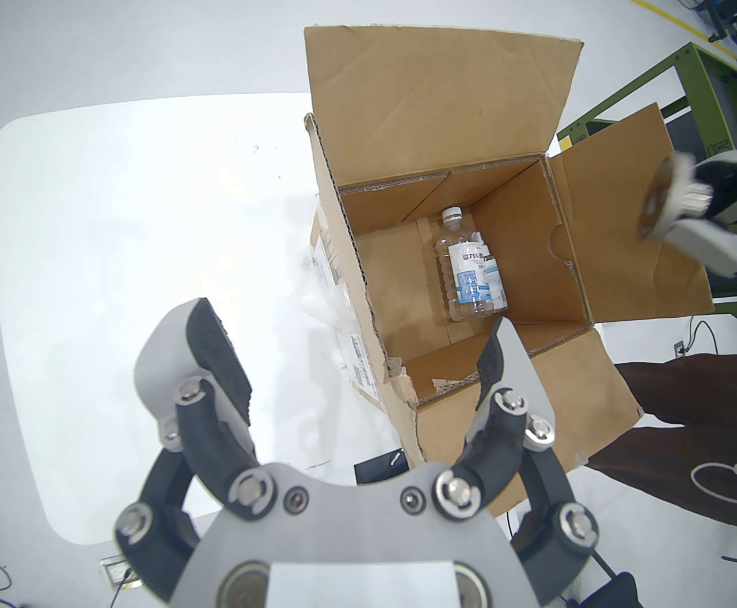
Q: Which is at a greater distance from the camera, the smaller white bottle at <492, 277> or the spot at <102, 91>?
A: spot at <102, 91>
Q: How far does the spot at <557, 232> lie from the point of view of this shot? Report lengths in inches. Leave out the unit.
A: 14.1
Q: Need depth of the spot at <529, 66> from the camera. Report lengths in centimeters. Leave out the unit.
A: 25.9
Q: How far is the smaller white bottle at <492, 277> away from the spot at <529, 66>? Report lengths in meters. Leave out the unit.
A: 0.278
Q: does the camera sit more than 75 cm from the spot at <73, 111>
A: nope
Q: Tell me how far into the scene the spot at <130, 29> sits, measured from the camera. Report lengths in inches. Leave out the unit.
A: 37.4
